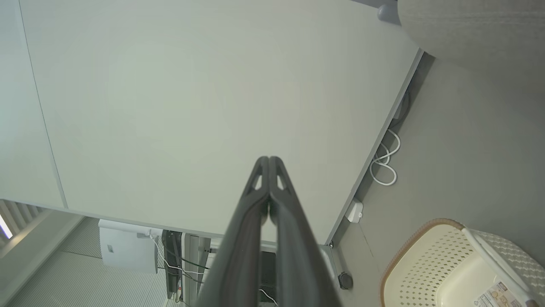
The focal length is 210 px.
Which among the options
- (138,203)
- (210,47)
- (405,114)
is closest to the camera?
(210,47)

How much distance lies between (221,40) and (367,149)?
613 mm

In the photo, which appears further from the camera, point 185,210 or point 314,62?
point 185,210

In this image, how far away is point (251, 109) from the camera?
68.6cm

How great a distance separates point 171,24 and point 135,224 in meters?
0.844

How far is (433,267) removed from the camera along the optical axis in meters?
0.467

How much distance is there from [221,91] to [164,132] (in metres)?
0.254

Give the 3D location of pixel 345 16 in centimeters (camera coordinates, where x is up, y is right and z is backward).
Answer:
(37.6, 20.4, -56.8)

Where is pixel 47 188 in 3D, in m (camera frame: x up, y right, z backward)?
(-0.152, -0.931, -0.818)

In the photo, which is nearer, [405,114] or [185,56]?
[185,56]

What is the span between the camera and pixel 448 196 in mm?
529

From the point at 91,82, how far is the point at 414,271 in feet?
3.389

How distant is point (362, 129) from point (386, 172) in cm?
20.2

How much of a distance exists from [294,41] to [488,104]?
50.5 centimetres

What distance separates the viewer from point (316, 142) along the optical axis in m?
0.750

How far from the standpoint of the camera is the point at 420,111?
0.671 m

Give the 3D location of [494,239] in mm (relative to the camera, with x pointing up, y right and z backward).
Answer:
(-150, 382, -333)

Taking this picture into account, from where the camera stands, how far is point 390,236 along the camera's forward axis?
70.6cm

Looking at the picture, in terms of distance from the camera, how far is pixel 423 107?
0.664 m

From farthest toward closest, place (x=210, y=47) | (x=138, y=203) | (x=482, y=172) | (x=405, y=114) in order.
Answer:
(x=138, y=203), (x=405, y=114), (x=210, y=47), (x=482, y=172)

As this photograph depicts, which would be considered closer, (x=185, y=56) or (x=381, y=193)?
(x=185, y=56)

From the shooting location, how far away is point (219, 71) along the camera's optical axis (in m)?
0.626

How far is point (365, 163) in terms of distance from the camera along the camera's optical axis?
799 millimetres
